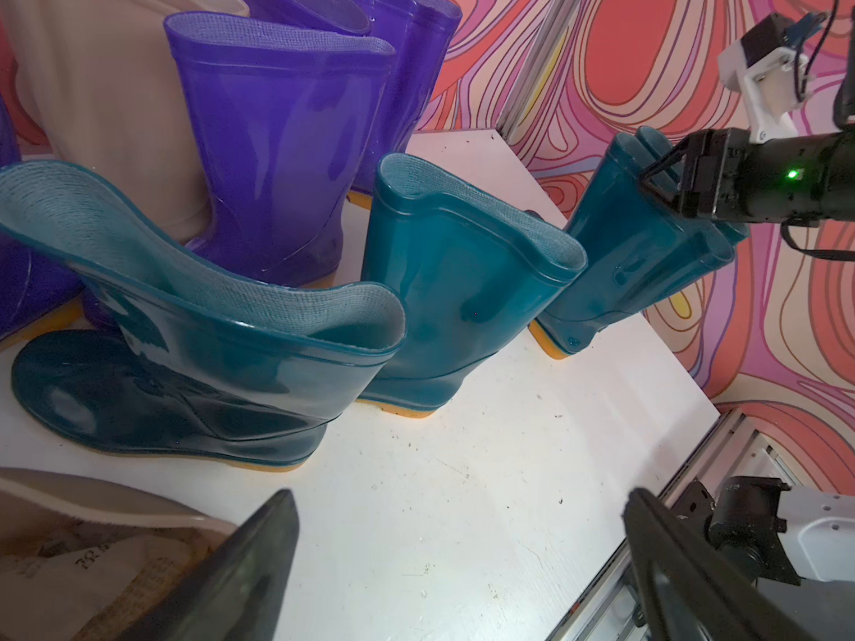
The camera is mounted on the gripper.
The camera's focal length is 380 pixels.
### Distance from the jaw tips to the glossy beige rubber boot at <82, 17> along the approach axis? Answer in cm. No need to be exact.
Approx. 25 cm

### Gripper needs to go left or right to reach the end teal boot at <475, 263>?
Right

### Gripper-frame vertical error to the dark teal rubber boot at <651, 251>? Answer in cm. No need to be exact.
Down: 5 cm

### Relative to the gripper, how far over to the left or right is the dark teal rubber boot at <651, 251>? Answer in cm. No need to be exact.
Right: 21 cm

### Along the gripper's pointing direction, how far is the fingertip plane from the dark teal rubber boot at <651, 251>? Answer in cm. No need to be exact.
Approx. 32 cm

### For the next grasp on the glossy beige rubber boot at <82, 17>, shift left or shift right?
Left

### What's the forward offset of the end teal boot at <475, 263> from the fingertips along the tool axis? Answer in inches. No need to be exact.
Approx. 8 in

